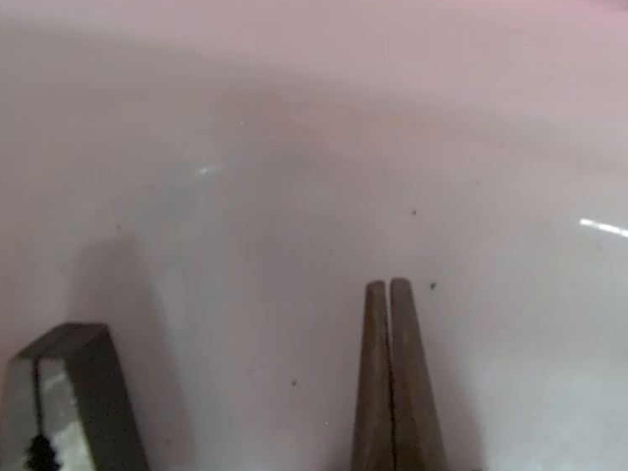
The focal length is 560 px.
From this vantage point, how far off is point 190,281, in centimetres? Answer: Roughly 9.5 cm from the viewpoint.
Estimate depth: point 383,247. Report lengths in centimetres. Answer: Estimated at 8.8 cm.
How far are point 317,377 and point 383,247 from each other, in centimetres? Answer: Around 2.2 cm.
